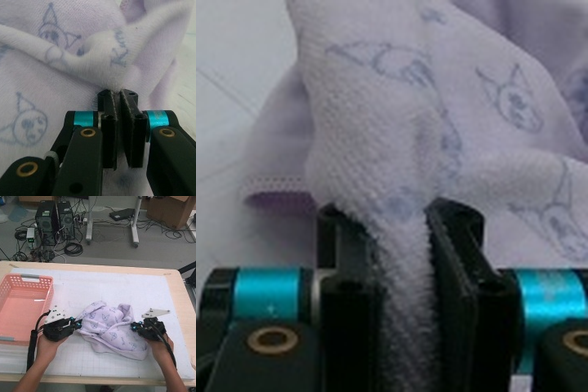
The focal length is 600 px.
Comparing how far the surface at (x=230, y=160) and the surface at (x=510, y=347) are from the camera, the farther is the surface at (x=230, y=160).
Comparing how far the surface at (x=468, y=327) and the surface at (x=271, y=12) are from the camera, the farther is the surface at (x=271, y=12).
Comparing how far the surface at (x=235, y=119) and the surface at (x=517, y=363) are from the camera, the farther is the surface at (x=235, y=119).
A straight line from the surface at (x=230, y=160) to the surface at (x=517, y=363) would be 17.7 centimeters long.
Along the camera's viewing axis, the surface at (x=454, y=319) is 8.3 centimeters out.
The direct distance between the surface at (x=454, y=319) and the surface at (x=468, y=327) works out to 0.6 centimeters.
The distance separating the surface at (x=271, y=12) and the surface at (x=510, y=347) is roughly 29.8 centimeters.
